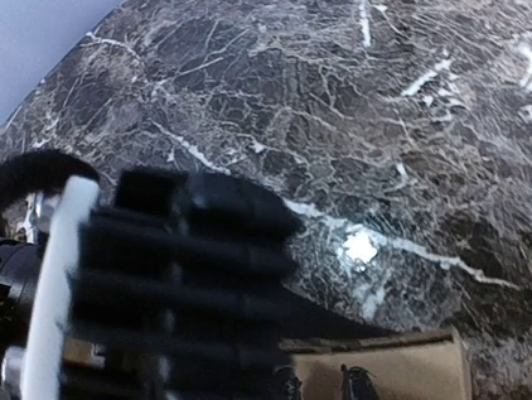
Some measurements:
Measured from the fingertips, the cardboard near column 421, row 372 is 2.4 centimetres away.
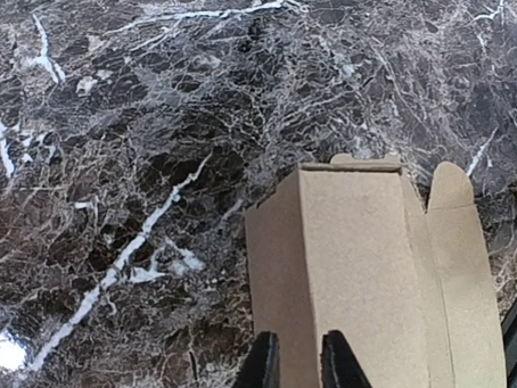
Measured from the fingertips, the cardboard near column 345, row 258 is 5.7 centimetres away.
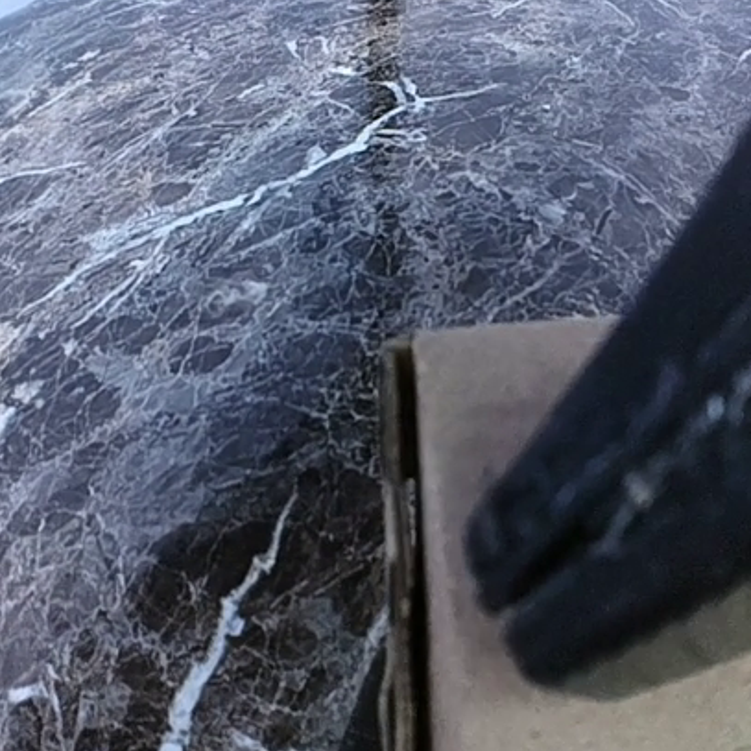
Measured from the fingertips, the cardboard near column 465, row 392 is 5.7 centimetres away.
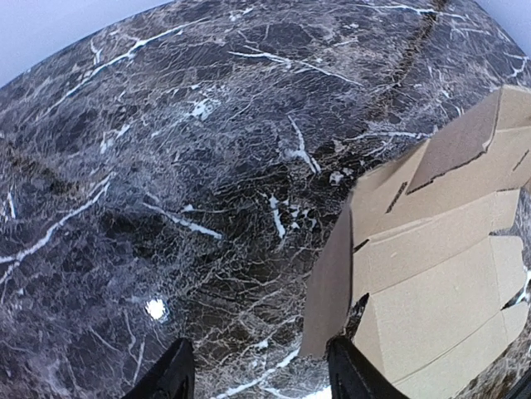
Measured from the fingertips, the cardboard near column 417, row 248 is 20.1 centimetres away.
